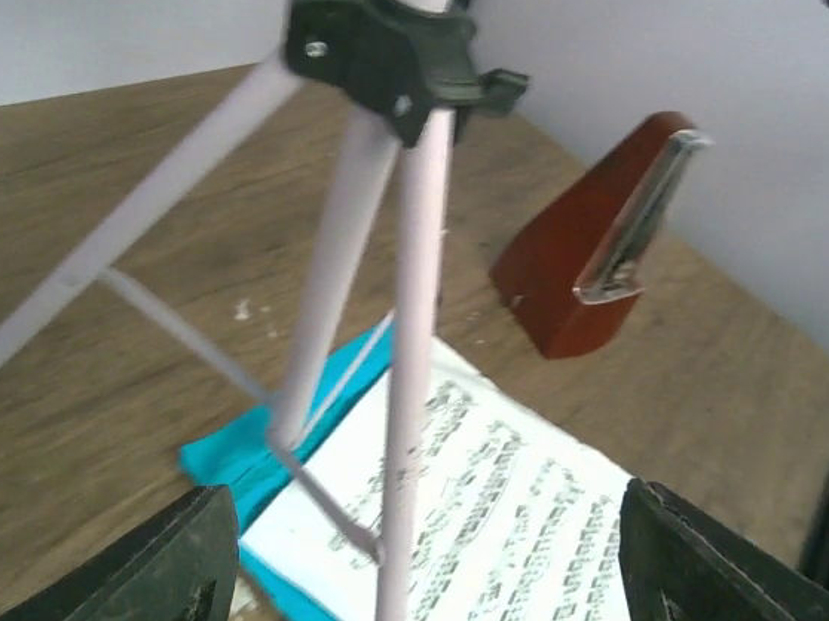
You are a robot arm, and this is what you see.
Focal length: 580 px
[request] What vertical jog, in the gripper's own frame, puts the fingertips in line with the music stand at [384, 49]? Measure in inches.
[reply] up: 2.7
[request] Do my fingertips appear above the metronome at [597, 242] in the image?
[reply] No
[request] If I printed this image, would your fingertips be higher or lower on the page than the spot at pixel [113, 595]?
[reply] Higher
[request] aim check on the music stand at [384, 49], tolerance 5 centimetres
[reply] No
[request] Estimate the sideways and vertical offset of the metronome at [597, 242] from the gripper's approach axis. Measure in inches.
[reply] right: 5.1, then down: 2.7
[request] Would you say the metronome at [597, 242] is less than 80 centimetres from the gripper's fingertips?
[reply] Yes
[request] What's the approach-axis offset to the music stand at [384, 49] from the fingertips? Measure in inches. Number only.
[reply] 3.8
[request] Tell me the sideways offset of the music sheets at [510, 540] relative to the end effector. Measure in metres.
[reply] right: 0.054
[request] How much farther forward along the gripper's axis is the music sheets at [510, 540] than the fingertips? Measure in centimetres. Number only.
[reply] 20.5
